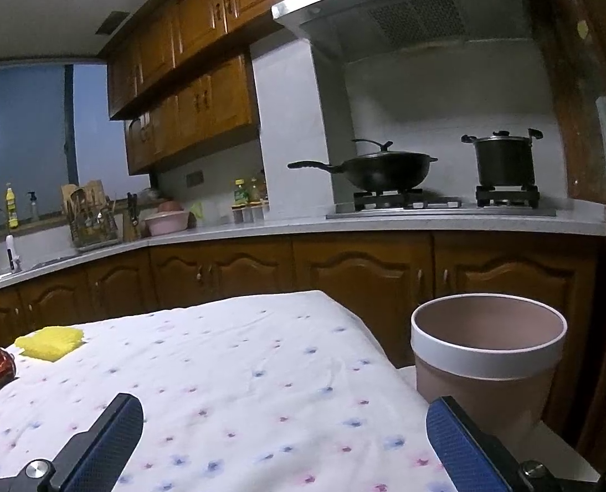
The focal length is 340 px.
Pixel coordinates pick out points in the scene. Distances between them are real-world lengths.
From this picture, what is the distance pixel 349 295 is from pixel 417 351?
2.160 ft

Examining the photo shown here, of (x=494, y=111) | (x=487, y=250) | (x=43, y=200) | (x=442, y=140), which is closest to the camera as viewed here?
(x=487, y=250)

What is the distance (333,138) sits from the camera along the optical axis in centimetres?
136.2

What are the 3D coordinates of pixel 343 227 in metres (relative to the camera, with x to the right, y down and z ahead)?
(0.116, -0.054, 0.984)

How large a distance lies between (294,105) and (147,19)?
124.2 centimetres

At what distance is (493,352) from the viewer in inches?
10.87

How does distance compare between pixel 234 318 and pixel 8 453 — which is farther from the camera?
pixel 234 318

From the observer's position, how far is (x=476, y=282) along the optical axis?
798 millimetres

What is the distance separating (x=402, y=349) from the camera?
0.940 meters

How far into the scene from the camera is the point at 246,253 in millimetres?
1234

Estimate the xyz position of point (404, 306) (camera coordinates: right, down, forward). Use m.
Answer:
(0.285, 0.164, 0.920)

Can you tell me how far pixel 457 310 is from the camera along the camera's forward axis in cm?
45.7

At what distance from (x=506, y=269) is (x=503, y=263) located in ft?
0.060

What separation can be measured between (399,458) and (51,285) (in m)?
1.545

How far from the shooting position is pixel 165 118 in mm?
1821

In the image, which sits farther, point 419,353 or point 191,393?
point 419,353

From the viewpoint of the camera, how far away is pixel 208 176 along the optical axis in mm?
2083

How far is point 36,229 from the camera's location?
1.516m

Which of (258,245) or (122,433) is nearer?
(122,433)

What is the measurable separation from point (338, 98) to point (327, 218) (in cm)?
64.5

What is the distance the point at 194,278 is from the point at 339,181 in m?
0.733

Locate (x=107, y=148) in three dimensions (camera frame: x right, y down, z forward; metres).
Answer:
(-1.340, -0.738, 2.049)

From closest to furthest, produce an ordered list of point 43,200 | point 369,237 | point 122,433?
point 122,433
point 369,237
point 43,200
